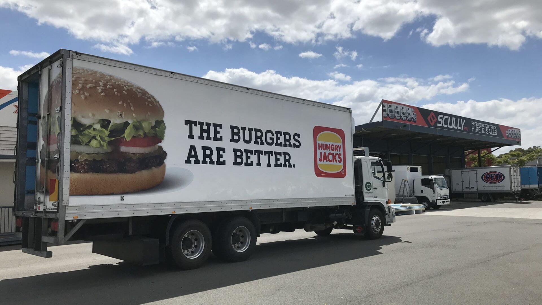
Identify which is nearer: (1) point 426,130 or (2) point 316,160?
(2) point 316,160

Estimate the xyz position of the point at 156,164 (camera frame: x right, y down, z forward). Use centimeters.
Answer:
(-217, 22, 766)

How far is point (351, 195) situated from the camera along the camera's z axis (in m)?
11.7

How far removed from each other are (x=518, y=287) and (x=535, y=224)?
11931 millimetres

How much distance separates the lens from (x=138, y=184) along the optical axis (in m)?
7.39

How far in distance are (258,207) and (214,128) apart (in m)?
2.09

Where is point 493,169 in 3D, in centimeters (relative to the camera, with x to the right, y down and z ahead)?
(1958, 151, 3562)

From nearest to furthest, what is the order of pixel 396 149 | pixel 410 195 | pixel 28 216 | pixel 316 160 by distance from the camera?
pixel 28 216 → pixel 316 160 → pixel 410 195 → pixel 396 149

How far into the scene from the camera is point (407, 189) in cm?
2912

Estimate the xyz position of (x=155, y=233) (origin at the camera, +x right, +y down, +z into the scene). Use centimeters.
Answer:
(-227, 160, 796)

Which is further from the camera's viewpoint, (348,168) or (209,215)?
(348,168)

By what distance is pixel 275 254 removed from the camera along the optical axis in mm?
10078

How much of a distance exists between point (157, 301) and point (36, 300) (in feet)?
6.10

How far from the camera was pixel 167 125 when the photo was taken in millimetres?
7898

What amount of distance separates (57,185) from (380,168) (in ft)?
31.1

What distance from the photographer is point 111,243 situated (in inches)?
314

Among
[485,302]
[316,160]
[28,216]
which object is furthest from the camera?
[316,160]

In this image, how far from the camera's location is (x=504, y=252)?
9.91 metres

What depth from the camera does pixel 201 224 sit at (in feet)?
27.1

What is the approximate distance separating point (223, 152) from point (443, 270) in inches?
198

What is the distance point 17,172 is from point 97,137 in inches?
81.0

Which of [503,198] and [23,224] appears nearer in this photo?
[23,224]

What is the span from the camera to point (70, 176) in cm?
666
